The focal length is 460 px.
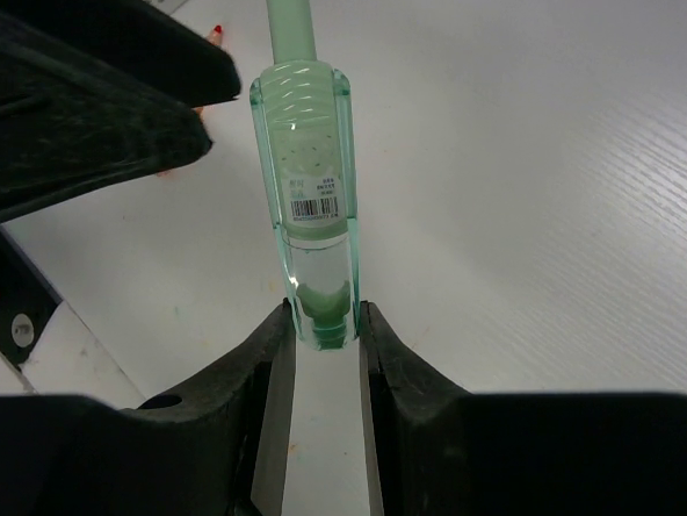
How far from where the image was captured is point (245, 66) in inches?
12.65

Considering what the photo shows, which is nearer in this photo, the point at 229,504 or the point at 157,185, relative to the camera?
the point at 229,504

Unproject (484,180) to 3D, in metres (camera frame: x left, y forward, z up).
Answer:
(-0.078, 0.253, 0.043)

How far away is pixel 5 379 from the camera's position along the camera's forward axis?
0.436m

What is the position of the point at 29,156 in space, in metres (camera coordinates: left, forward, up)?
(0.070, 0.101, 0.023)

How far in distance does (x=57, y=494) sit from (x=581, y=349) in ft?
0.811

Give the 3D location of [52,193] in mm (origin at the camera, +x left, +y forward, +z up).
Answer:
(68, 106, 15)

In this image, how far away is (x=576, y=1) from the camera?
233mm

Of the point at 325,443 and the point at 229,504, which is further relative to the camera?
the point at 325,443

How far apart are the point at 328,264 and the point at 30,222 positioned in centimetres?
40.7

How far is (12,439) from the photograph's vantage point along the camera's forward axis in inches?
1.30

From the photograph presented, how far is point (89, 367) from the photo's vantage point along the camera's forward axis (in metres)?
0.388

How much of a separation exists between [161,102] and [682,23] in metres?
0.241

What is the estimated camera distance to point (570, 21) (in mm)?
234

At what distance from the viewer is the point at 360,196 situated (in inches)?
11.19

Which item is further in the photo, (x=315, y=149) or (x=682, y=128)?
(x=682, y=128)

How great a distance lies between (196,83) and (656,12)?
22.2 centimetres

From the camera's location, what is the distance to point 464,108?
0.844ft

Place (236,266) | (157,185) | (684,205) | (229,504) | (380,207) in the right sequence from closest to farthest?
(229,504) → (684,205) → (380,207) → (236,266) → (157,185)

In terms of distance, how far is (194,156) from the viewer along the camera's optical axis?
11.8 centimetres

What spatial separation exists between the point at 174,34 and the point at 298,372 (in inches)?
8.79

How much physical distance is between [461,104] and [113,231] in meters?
0.290

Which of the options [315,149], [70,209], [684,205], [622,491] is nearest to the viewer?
[622,491]
